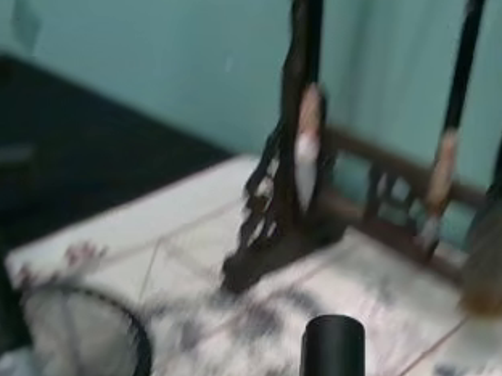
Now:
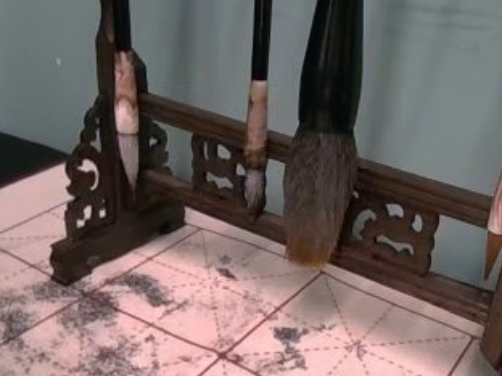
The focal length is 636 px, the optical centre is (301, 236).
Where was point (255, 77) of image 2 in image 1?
[447, 127]
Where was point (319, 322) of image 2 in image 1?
[479, 361]
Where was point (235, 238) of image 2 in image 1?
[395, 259]
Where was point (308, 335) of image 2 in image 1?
[468, 375]
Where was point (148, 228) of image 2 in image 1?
[311, 242]
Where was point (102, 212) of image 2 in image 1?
[272, 229]
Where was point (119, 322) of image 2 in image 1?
[285, 341]
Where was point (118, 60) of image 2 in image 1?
[306, 93]
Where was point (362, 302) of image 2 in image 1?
out of view
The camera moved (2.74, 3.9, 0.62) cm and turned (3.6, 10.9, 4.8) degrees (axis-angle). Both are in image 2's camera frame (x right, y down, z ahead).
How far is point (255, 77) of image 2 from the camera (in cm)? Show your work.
Match in image 1: (447, 127)
Lens distortion: small
With the camera's turn undone = (447, 127) rotated by (-3.6, -10.9, -4.8) degrees = (315, 163)
Disparity in y = 163 - 77 = 86 px
Pixels from centre = 163 - 236 = -73 px
Depth = (focal length * move down - pixels from centre * move ahead) / disparity = (636 * 3.9 - (-73) * 0.62) / 86 = (2480.4 - (-45.26)) / 86 = 2525.66 / 86 = 29.4 cm
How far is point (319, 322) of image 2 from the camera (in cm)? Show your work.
Match in image 1: (479, 361)
Lens distortion: small
With the camera's turn undone = (479, 361) rotated by (-3.6, -10.9, -4.8) degrees = (366, 388)
Disparity in y = 388 - 322 = 66 px
Pixels from centre = 388 - 236 = 152 px
Depth = (focal length * move down - pixels from centre * move ahead) / disparity = (636 * 3.9 - 152 * 0.62) / 66 = (2480.4 - 94.24) / 66 = 2386.16 / 66 = 36.2 cm
